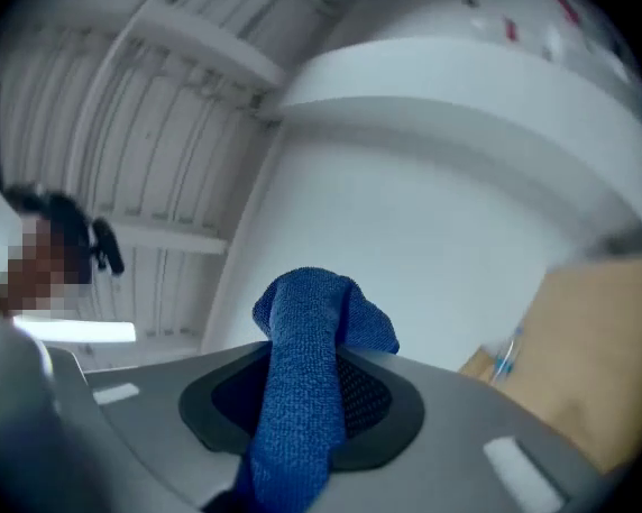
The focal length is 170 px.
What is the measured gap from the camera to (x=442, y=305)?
632 millimetres

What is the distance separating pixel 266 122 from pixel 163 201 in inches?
46.27

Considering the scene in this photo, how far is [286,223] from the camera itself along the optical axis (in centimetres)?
118.2

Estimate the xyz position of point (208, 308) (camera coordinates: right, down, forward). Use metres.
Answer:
(-1.323, 0.609, 1.688)

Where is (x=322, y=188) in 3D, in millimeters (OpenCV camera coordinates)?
(14, -433, 1026)

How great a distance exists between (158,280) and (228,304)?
79.3cm

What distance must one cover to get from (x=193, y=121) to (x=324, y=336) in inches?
68.62

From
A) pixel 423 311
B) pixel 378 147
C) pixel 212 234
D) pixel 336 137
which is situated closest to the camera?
pixel 423 311

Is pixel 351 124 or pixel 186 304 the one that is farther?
pixel 186 304

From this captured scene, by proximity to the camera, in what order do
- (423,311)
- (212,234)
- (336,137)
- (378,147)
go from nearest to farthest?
(423,311) → (378,147) → (336,137) → (212,234)

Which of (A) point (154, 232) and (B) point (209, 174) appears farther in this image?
(B) point (209, 174)

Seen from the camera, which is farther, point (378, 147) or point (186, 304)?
point (186, 304)

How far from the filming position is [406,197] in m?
0.748

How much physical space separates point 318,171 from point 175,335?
103.22 inches

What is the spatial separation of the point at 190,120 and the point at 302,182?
1089 mm

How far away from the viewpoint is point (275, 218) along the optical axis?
4.114 feet

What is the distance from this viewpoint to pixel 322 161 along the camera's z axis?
103.8 centimetres

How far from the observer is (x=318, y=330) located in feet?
0.278

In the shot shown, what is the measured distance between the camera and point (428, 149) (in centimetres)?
68.1

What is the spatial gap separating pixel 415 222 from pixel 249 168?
1368 mm

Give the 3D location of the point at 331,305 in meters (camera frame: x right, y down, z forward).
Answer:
(0.007, 0.030, 0.100)

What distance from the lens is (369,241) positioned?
842mm

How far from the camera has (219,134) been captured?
1.127 meters
